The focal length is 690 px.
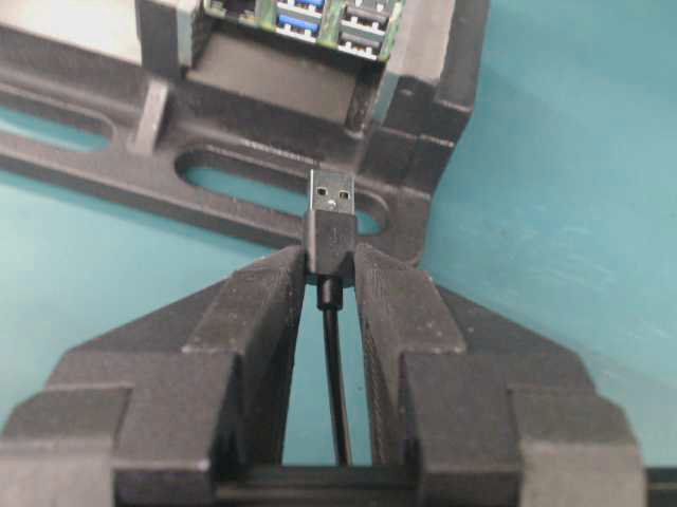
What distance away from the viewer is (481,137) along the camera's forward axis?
296mm

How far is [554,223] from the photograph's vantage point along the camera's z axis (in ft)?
0.890

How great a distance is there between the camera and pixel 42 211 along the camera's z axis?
0.752ft

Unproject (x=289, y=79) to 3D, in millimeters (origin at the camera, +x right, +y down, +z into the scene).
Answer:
(-16, -63, 236)

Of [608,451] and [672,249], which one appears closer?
[608,451]

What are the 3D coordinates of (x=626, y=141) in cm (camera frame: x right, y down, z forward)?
(13.3, -5.6, 31.2)

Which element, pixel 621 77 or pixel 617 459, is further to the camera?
pixel 621 77

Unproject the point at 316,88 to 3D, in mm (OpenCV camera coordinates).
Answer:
(-6, -60, 237)

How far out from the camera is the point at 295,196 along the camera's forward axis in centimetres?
25.4

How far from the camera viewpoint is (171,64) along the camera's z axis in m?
0.223

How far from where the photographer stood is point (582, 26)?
14.70 inches

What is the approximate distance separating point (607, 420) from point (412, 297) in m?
0.043

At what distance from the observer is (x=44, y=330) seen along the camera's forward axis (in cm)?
20.2

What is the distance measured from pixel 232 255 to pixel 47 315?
6.0 cm

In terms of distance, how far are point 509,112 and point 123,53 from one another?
171mm

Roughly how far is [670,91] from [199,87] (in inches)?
9.58

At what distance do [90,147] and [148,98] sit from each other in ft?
0.099

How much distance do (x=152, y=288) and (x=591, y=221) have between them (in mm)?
173

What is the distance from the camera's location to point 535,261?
0.843ft

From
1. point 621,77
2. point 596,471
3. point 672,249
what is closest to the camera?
point 596,471

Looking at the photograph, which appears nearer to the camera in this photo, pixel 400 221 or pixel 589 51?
pixel 400 221

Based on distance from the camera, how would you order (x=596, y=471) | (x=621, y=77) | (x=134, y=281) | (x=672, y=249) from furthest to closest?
(x=621, y=77), (x=672, y=249), (x=134, y=281), (x=596, y=471)

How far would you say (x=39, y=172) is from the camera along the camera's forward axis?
22.9 cm
